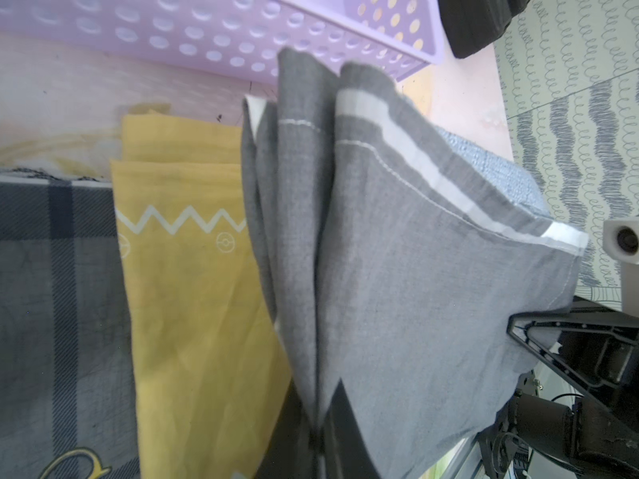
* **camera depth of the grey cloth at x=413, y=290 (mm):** 125
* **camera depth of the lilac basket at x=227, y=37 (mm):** 144
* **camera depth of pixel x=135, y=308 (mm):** 122
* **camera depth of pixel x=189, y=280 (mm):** 137
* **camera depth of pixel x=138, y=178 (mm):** 125
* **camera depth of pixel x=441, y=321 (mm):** 149
